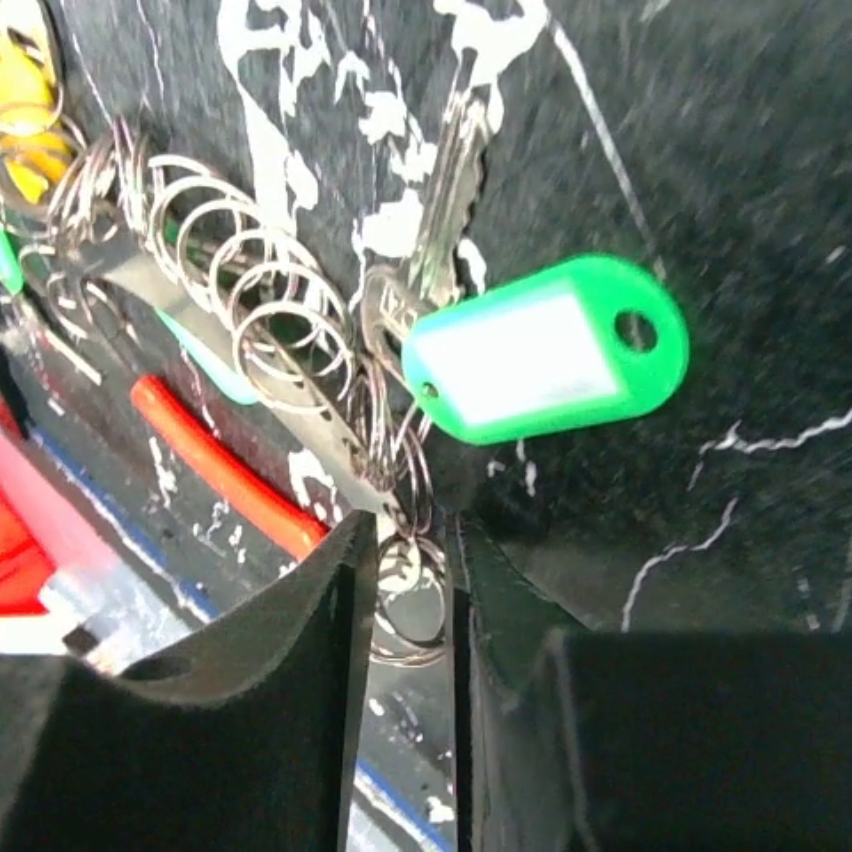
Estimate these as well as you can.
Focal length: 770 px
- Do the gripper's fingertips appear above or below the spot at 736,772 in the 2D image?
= above
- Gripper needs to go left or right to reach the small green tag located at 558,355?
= right
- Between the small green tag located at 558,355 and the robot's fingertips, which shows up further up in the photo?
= the small green tag located at 558,355
